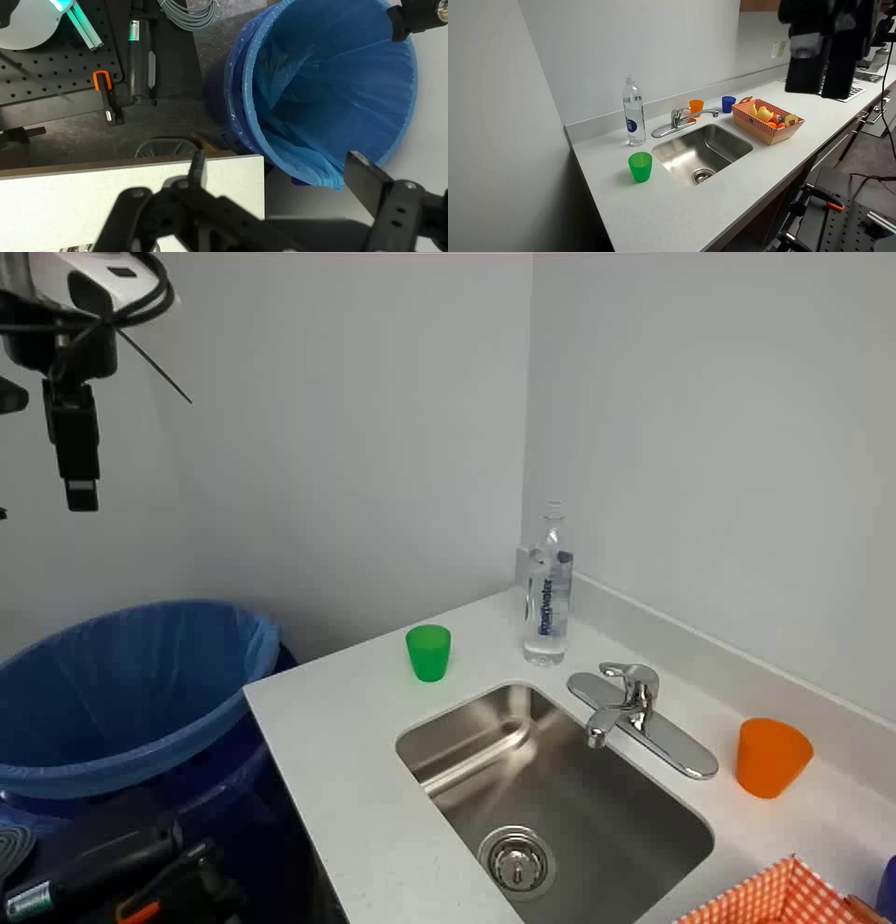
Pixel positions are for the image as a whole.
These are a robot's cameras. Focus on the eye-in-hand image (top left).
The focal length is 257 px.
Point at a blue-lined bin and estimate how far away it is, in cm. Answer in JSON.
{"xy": [336, 77], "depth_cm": 102.1}
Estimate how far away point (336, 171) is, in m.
0.746
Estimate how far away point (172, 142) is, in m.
1.468
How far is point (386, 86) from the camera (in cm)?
83.6
